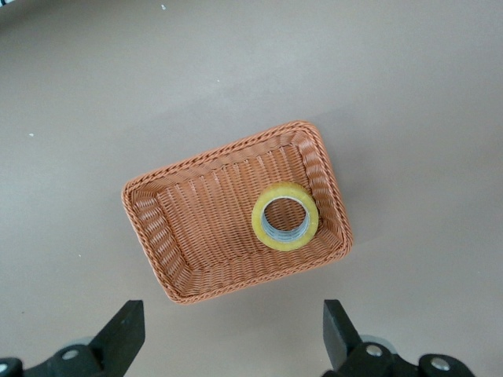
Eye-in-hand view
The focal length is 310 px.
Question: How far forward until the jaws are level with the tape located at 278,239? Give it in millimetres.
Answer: 359 millimetres

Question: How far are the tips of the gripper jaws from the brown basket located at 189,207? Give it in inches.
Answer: 16.6 inches

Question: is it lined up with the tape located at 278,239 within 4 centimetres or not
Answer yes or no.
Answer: no

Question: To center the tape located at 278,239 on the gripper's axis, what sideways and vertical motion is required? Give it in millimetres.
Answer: right: 52 millimetres, down: 52 millimetres

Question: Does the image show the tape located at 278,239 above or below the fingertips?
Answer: above

